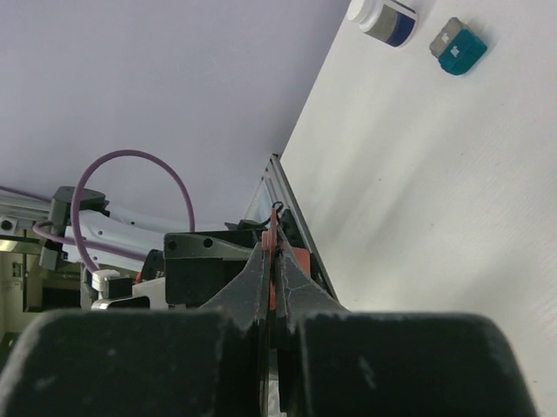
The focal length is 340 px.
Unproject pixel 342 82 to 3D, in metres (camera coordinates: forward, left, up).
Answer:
(0.610, -0.115, 0.230)

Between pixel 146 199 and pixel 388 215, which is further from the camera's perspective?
pixel 146 199

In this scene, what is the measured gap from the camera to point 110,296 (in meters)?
0.277

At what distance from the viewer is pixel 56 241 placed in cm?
41.4

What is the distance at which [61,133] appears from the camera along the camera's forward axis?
2.369 feet

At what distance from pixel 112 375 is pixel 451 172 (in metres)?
0.392

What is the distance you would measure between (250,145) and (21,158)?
50.5cm

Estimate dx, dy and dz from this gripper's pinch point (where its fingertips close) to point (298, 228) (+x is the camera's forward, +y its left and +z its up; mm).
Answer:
(506, -41, -19)

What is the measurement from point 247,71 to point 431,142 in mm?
472

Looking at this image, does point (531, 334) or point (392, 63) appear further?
point (392, 63)

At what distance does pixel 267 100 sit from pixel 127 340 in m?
0.795

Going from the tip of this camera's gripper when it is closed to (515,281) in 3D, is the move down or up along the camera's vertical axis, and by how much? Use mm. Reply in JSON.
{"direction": "down", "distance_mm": 44}

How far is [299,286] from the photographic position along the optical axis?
9.4cm

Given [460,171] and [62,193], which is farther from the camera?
[62,193]

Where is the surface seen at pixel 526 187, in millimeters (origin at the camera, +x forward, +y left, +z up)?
(288, -213, 19)

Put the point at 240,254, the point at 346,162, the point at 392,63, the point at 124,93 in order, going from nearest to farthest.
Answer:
the point at 240,254 → the point at 392,63 → the point at 346,162 → the point at 124,93

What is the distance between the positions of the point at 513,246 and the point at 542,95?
0.438ft

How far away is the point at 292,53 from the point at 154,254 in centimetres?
55.6

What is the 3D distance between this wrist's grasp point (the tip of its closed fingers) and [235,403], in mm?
107

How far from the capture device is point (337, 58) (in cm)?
64.8

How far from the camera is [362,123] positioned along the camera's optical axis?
532mm

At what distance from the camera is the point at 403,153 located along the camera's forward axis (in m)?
0.436

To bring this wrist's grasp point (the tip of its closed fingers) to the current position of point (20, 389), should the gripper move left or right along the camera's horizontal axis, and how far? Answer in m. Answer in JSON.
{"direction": "left", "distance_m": 0.021}

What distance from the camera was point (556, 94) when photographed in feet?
0.922

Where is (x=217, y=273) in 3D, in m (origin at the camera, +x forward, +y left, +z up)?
(0.275, 0.050, -0.052)

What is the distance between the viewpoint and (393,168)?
447 mm

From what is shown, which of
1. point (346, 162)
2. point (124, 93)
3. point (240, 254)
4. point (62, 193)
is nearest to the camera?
point (240, 254)
